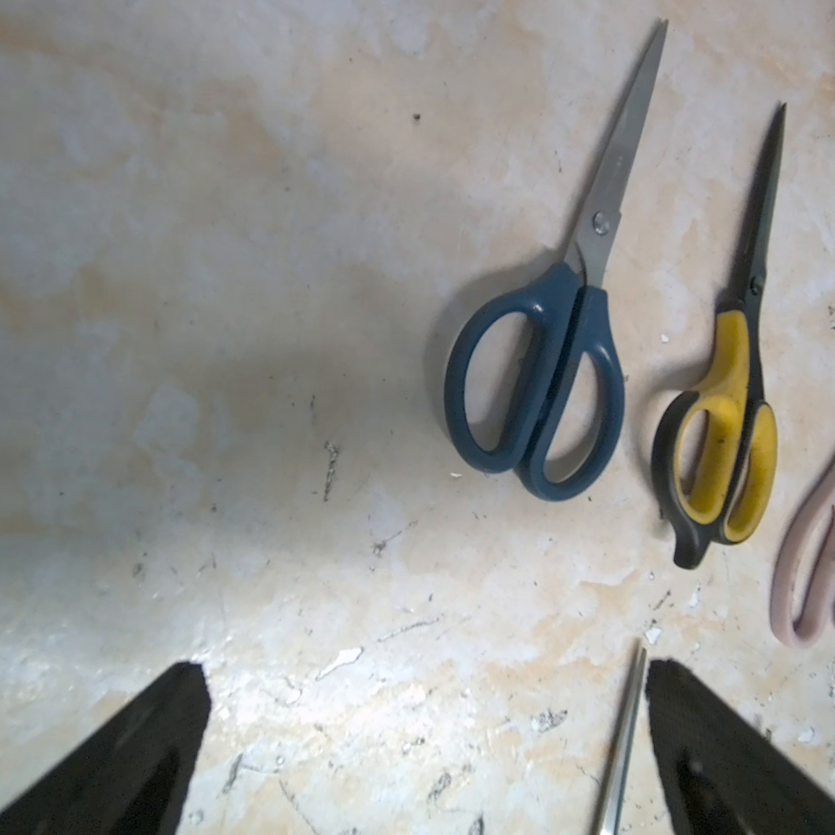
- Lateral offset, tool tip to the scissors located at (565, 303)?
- 41 millimeters right
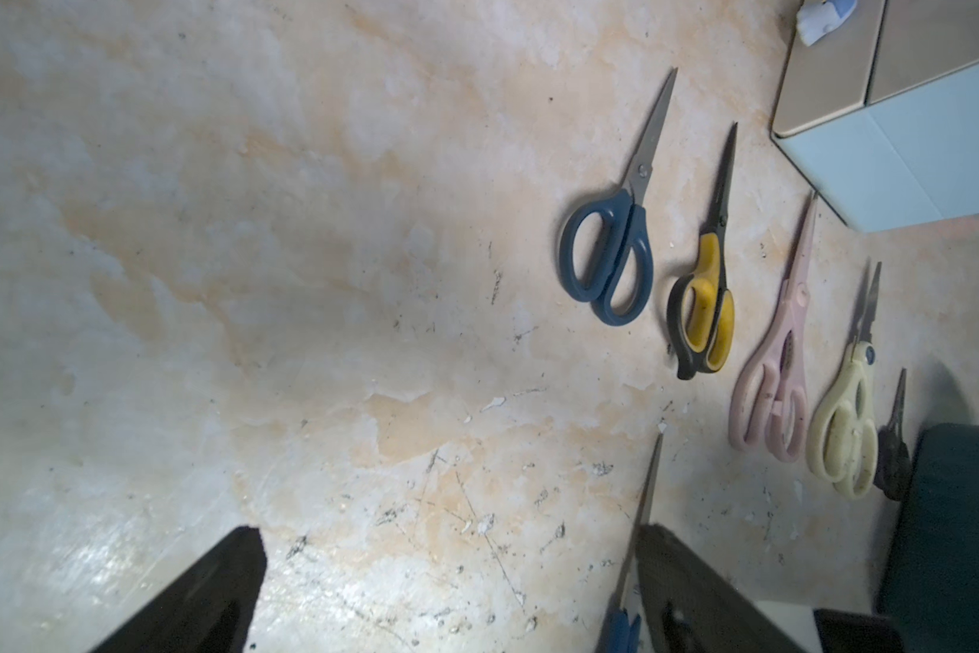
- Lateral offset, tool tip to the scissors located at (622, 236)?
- 90 millimeters right
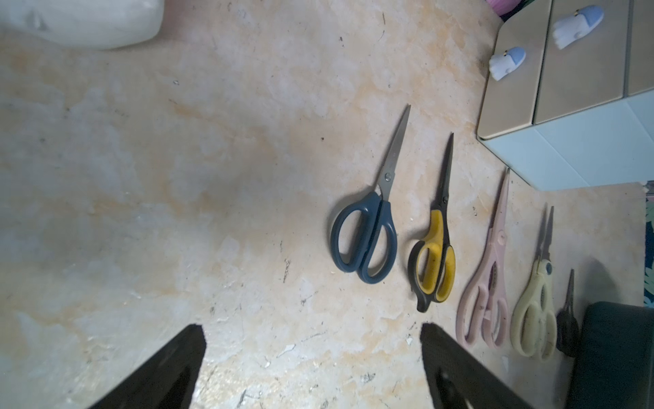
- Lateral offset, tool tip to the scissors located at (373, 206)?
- 47 millimeters right
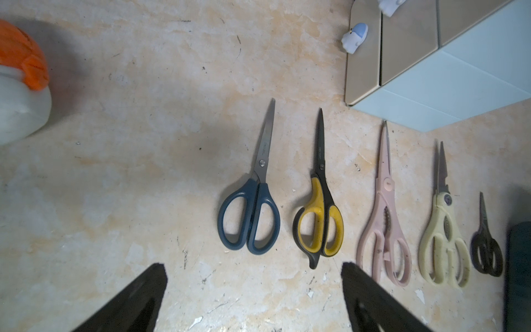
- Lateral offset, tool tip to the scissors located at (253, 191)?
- 6 millimeters left
